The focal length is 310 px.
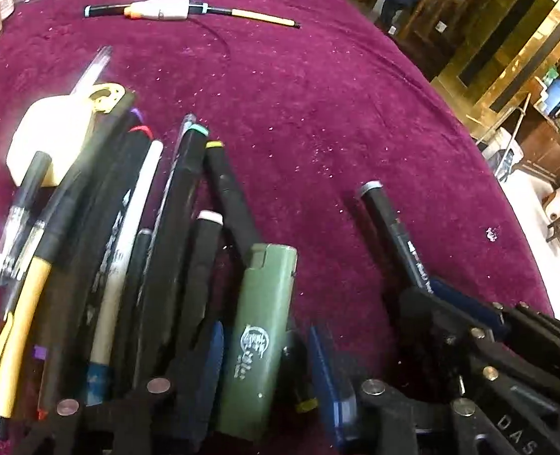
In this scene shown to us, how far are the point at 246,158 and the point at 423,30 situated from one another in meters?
3.41

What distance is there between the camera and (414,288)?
14.8 cm

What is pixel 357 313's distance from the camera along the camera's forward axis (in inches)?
6.16

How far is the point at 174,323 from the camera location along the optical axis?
0.357 feet

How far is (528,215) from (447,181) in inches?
116.57

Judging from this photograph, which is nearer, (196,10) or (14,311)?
(14,311)

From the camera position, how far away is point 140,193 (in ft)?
0.45

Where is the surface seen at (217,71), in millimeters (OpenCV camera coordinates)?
(-51, -133, 234)

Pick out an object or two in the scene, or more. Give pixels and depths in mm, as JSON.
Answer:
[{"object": "white glue bottle", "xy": [159, 9], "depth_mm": 253}, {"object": "green lighter", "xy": [264, 338], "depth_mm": 110}]

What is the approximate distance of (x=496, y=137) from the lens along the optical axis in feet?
6.10

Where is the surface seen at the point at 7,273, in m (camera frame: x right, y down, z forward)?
(-0.114, 0.017, 0.091)

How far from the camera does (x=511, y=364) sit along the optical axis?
90mm

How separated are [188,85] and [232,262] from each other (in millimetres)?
150

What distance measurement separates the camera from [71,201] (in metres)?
0.11

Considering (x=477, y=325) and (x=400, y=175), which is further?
(x=400, y=175)

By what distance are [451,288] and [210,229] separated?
13.3 cm

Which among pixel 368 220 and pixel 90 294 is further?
pixel 368 220

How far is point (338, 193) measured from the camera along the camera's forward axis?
20.0cm
